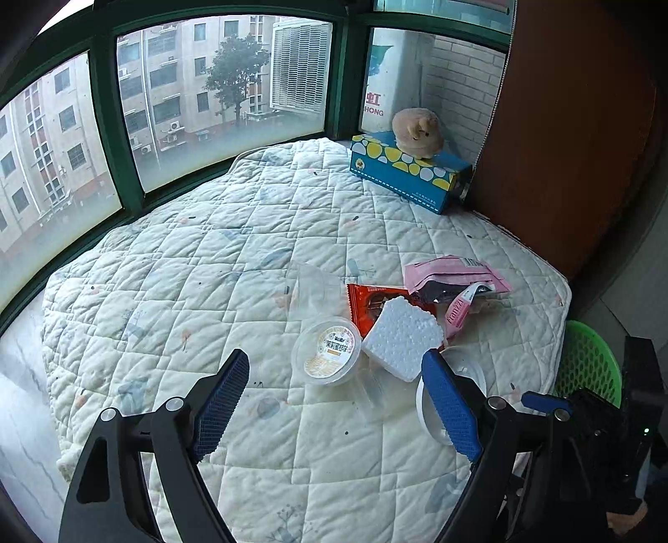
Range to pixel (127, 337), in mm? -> 242 millimetres
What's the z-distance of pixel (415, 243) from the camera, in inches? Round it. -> 15 inches
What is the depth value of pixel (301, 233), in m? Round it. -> 0.39 metres
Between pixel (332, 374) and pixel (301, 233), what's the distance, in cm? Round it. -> 24 centimetres
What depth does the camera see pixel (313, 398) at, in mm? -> 228 millimetres
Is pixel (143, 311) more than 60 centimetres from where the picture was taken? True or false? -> false
